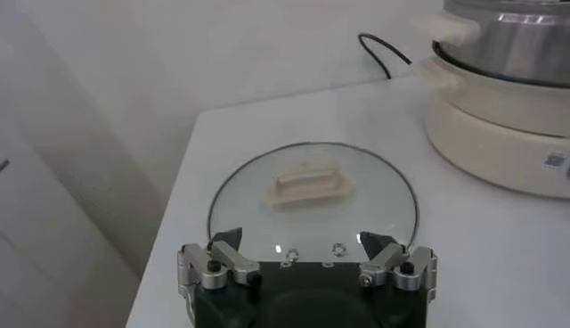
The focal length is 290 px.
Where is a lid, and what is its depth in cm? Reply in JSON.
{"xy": [315, 192], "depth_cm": 37.6}
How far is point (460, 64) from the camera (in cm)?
35.6
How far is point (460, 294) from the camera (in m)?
0.290
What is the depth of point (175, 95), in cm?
65.9
